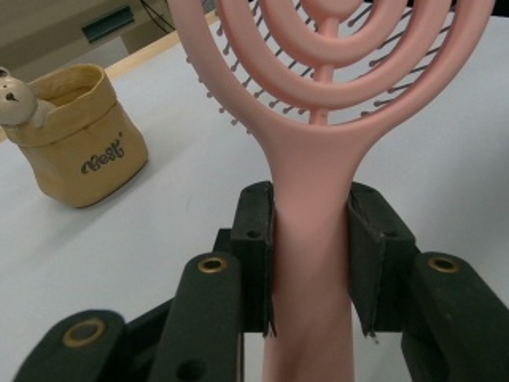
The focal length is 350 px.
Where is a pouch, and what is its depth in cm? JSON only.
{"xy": [81, 134], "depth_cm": 23.3}
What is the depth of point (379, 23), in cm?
8.1
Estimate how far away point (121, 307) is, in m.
0.200
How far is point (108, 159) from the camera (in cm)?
25.2
